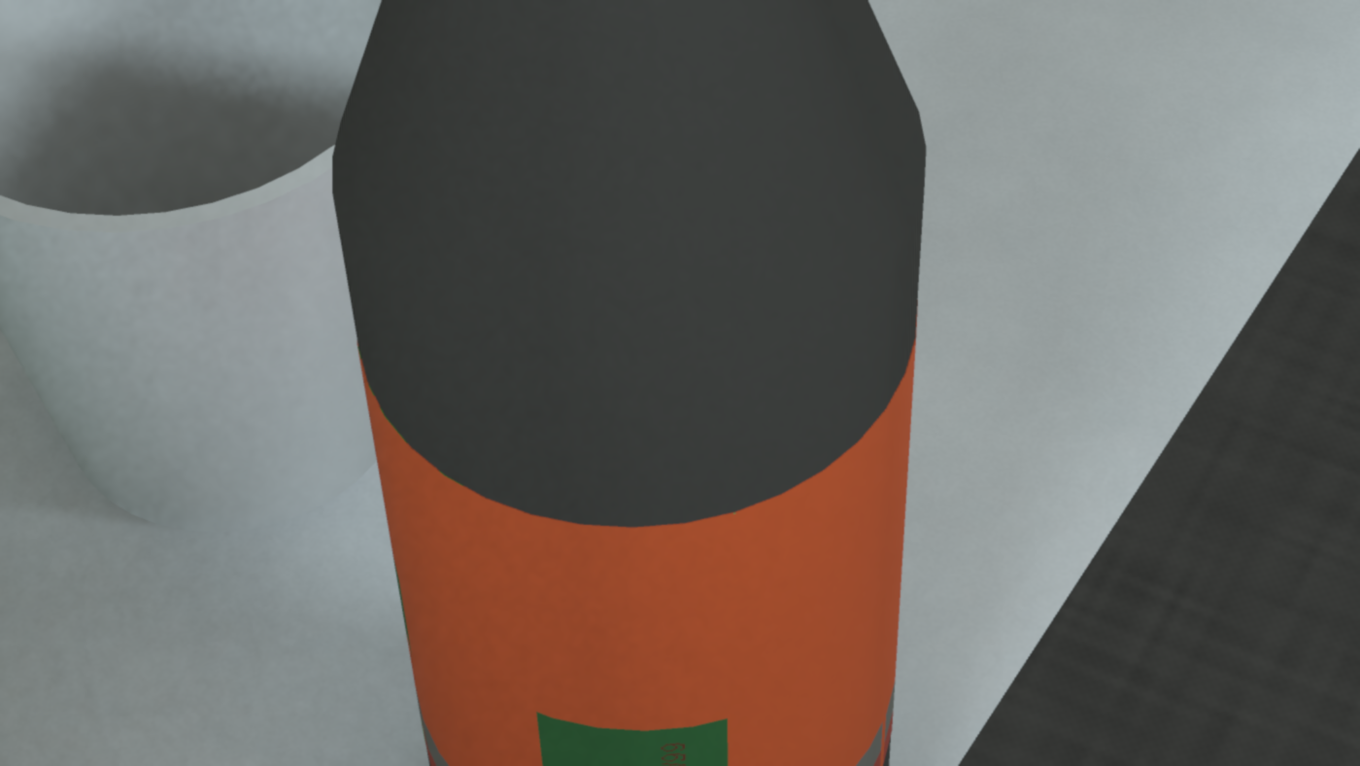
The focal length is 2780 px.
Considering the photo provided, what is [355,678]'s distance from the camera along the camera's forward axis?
40.7 centimetres

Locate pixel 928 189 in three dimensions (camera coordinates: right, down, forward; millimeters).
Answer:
(42, -33, 469)

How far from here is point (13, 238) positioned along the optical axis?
36.5 cm

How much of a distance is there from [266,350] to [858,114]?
14.7cm

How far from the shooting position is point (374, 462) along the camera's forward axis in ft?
1.420

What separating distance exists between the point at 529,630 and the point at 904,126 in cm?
6.8

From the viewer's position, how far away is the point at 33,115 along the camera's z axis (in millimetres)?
418

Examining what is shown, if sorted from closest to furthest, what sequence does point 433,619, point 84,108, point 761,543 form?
1. point 761,543
2. point 433,619
3. point 84,108

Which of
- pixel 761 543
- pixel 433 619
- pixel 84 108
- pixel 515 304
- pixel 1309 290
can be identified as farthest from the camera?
pixel 1309 290

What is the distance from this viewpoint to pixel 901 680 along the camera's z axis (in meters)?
0.405

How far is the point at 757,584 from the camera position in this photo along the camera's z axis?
291mm

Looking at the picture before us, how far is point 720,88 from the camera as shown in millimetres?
249

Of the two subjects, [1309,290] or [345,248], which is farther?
[1309,290]

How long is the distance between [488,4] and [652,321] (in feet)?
0.110

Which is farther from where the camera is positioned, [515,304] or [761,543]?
[761,543]

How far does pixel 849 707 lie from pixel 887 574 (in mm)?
18

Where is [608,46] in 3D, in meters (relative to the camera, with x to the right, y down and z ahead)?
(-0.006, -0.030, 0.245)

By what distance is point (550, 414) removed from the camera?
0.877ft

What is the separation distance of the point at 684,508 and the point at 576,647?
1.07 inches

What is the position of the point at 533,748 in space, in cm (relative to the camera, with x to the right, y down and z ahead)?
(-1.7, 4.1, 31.5)

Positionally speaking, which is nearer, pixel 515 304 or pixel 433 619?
pixel 515 304

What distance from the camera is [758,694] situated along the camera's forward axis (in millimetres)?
306
